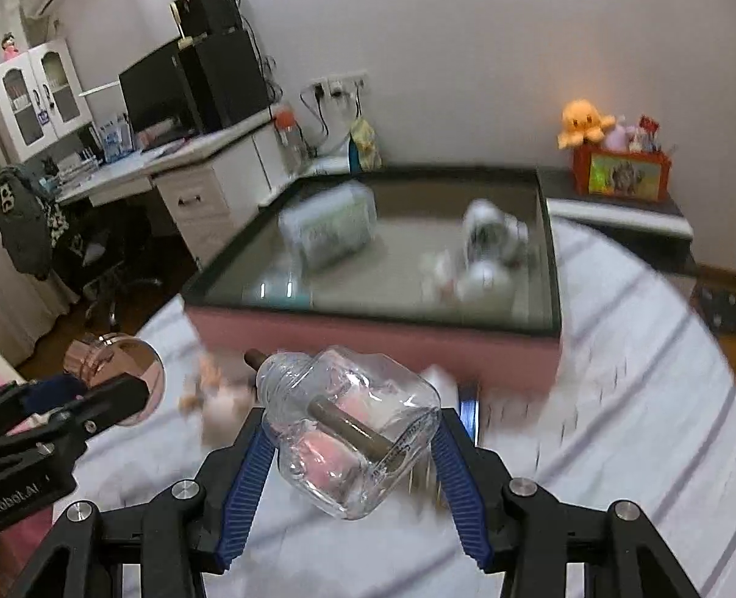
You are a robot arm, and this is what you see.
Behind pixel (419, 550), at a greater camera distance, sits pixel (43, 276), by 1131 mm.
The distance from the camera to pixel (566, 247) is 321 mm.
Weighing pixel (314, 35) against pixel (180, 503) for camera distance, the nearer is pixel (180, 503).
